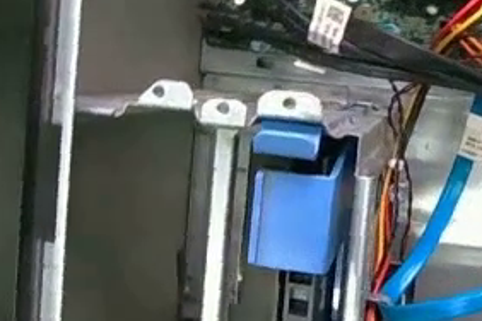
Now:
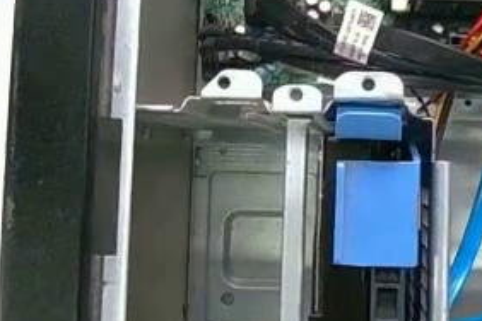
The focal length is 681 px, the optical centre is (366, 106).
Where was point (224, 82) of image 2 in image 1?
[159, 91]
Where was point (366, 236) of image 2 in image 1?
[280, 241]
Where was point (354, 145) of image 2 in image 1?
[276, 157]
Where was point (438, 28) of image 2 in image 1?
[432, 9]
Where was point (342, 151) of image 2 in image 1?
[267, 159]
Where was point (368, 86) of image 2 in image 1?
[289, 105]
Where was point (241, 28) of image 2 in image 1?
out of view
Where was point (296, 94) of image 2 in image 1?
[223, 108]
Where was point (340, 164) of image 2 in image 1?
[260, 175]
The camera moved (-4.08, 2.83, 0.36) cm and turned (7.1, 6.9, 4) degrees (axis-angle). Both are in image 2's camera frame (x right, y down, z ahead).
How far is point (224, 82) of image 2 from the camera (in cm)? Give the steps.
Same point in image 1: (159, 91)
Lens distortion: small
With the camera's turn undone = (159, 91) rotated by (-7.1, -6.9, -4) degrees = (66, 195)
Parallax in x = 66 - 224 = -158 px
Pixels from centre = 66 - 366 = -300 px
Depth = (focal length * move right - pixels from centre * move ahead) / parallax = (681 * (-4.08) - (-300) * 0.36) / (-158) = (-2778.48 - (-108)) / (-158) = -2670.48 / (-158) = 16.9 cm
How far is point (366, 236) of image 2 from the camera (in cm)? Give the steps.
Same point in image 1: (280, 241)
Lens distortion: small
With the camera's turn undone = (280, 241) rotated by (-7.1, -6.9, -4) degrees = (204, 345)
Parallax in x = 204 - 366 = -162 px
Pixels from centre = 204 - 366 = -162 px
Depth = (focal length * move right - pixels from centre * move ahead) / parallax = (681 * (-4.08) - (-162) * 0.36) / (-162) = (-2778.48 - (-58.32)) / (-162) = -2720.16 / (-162) = 16.8 cm
